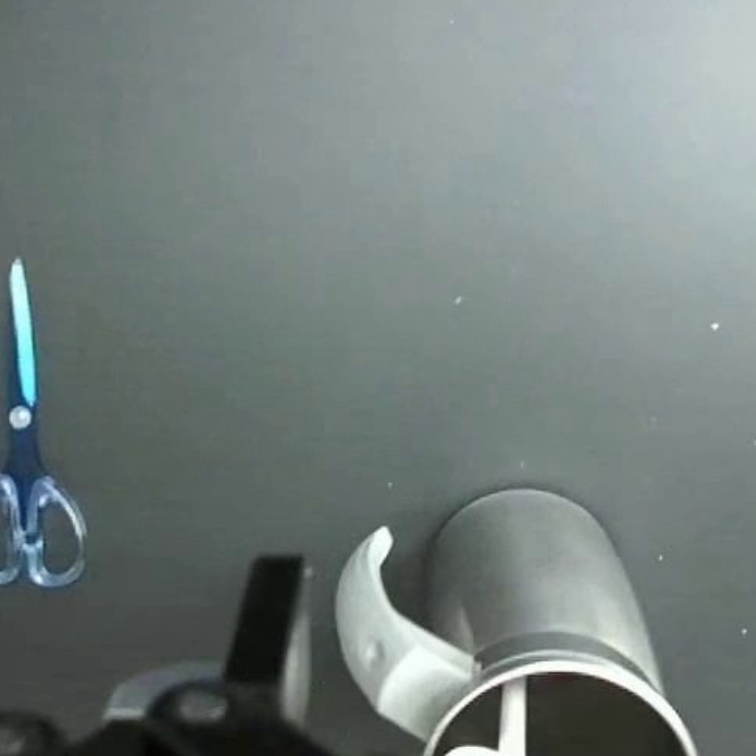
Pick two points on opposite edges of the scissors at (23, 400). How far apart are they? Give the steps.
Actual size ≈ 15.2 cm
Edge pixels: (23, 269), (23, 573)
Apparent size = 573 - 269 = 304 px
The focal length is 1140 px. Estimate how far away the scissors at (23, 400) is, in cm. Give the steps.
Distance from the camera = focal length * actual size / apparent size = 1140 * 15.2 / 304 = 57.0 cm
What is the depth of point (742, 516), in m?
0.558
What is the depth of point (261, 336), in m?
0.553
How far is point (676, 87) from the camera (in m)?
0.522
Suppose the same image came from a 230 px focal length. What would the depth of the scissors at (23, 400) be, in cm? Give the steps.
Distance from the camera = focal length * actual size / apparent size = 230 * 15.2 / 304 = 11.5 cm
